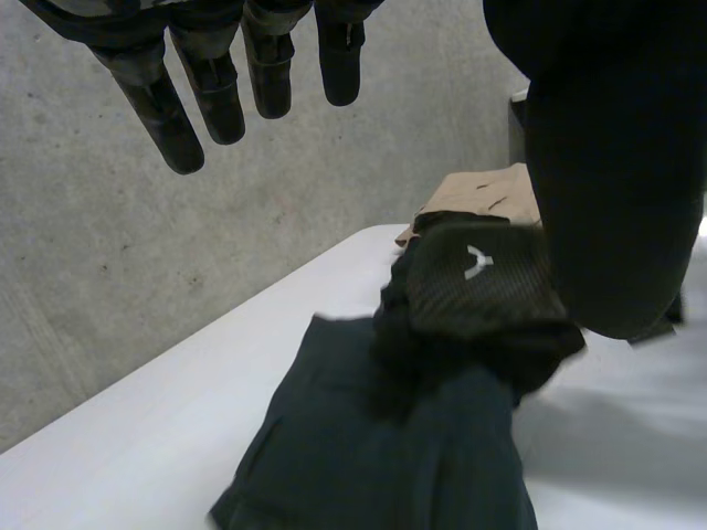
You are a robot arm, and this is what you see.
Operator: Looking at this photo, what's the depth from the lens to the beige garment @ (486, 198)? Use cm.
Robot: I'd estimate 58.4cm.
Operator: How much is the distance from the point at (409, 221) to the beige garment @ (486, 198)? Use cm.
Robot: approx 56.7cm
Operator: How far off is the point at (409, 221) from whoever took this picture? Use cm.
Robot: It's roughly 114.8cm from the lens.
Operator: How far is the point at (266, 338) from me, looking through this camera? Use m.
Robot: The depth is 0.598m.
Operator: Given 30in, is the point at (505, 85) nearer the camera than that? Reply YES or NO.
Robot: NO
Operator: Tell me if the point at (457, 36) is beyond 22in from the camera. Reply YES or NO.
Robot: YES
